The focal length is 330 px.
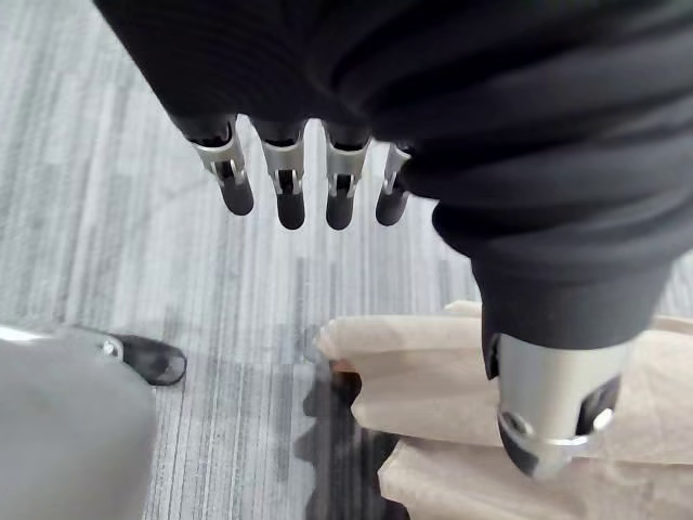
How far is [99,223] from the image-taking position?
0.53 m

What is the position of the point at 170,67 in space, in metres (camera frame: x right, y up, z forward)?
(-0.044, 0.048, 0.079)

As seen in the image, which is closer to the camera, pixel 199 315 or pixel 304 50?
pixel 304 50

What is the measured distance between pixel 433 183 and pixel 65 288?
0.63 m

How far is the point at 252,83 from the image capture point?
79 millimetres

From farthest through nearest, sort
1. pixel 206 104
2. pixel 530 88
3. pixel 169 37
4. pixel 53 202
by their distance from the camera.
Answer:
1. pixel 53 202
2. pixel 206 104
3. pixel 169 37
4. pixel 530 88

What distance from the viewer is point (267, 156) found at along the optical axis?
0.15 meters

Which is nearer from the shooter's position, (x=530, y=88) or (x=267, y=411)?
(x=530, y=88)

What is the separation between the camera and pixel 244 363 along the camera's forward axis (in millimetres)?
557

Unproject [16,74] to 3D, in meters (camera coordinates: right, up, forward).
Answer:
(-0.557, 0.324, 0.528)

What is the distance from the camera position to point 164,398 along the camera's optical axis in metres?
0.51

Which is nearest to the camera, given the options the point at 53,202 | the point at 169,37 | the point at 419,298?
the point at 169,37

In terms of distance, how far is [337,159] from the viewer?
0.14m

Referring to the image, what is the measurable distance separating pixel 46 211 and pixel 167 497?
1.552ft

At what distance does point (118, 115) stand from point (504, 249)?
72.5cm

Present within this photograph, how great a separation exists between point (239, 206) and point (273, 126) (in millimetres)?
65

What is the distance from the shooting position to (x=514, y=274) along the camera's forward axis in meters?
0.06

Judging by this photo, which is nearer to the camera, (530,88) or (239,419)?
(530,88)

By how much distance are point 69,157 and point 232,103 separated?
2.079ft

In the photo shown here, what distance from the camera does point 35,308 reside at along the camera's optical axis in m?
0.48

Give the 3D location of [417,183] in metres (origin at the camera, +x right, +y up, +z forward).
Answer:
(0.013, 0.018, 0.069)

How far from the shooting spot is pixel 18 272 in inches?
18.95
